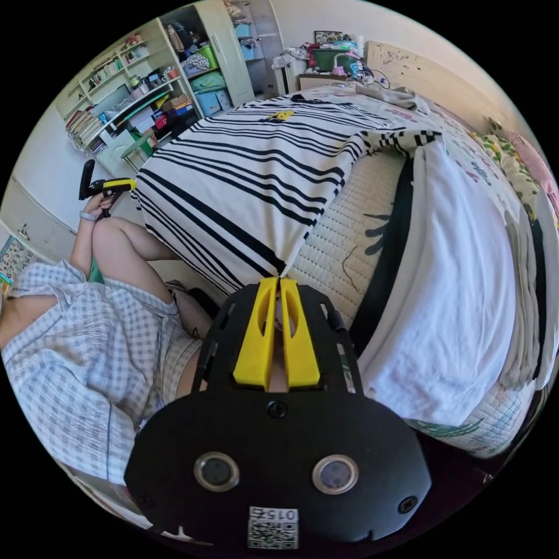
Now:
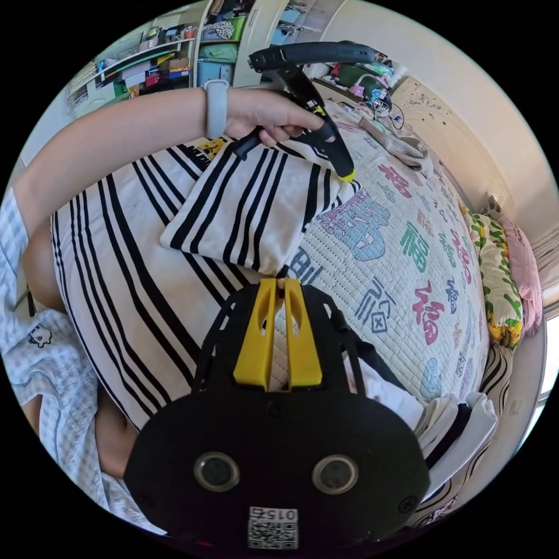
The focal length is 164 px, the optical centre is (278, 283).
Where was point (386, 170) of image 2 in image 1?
[391, 110]
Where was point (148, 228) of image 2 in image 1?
[260, 142]
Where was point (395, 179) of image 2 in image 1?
[401, 115]
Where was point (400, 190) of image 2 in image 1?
[408, 119]
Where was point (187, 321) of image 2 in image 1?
[312, 162]
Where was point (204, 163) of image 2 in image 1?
[276, 120]
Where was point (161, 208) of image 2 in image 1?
[264, 135]
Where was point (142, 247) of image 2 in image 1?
[261, 147]
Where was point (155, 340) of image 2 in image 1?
[292, 172]
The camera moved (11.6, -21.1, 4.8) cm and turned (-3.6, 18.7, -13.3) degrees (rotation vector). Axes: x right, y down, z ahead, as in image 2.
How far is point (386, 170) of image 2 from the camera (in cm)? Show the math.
Same point in image 1: (391, 110)
Lens distortion: too large to triangulate
Depth by eye ≈ 32.2 cm
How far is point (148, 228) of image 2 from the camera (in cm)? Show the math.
Same point in image 1: (260, 142)
Lens distortion: too large to triangulate
Depth by eye ≈ 15.5 cm
